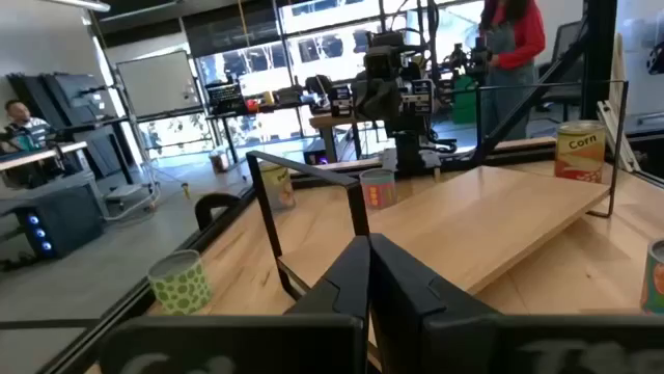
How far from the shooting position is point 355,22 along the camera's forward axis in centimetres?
368.7

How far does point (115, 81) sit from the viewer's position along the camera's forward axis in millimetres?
3876

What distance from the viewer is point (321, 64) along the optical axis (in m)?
3.838

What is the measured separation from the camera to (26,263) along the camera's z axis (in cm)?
271.2

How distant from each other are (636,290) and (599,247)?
0.077 meters

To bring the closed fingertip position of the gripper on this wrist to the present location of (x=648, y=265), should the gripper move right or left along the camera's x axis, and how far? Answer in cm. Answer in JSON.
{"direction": "right", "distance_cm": 26.1}

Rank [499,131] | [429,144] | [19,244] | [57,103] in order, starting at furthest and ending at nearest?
[57,103]
[19,244]
[429,144]
[499,131]

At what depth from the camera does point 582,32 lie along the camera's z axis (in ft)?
1.926

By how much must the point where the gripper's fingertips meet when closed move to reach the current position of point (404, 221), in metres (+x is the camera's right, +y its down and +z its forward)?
(0.080, 0.022, 0.333)

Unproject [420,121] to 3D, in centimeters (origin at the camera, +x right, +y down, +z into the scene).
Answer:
(17.7, -14.3, 69.6)

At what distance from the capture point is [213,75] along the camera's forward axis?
3.905m

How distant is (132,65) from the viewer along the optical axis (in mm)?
3810

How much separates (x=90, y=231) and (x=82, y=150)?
1196mm

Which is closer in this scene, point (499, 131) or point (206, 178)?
point (499, 131)

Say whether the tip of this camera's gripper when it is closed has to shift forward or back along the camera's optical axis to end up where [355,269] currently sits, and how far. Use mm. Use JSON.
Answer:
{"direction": "back", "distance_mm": 31}

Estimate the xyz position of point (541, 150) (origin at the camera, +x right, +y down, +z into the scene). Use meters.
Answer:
(0.426, -0.083, 0.691)

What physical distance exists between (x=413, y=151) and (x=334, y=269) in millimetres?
679

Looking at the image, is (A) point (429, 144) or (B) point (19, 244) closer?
(A) point (429, 144)

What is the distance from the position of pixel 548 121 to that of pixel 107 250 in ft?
14.085

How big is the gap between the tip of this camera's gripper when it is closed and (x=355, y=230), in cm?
10.6

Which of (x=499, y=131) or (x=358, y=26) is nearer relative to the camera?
(x=499, y=131)

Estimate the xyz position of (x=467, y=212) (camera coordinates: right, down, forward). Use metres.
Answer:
(0.172, 0.029, 0.438)

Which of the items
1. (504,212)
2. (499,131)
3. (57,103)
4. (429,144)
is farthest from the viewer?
(57,103)

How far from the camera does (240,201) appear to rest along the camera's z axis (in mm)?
714

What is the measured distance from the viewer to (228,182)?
3806mm

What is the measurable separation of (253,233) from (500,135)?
519mm

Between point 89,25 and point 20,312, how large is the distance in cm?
356.6
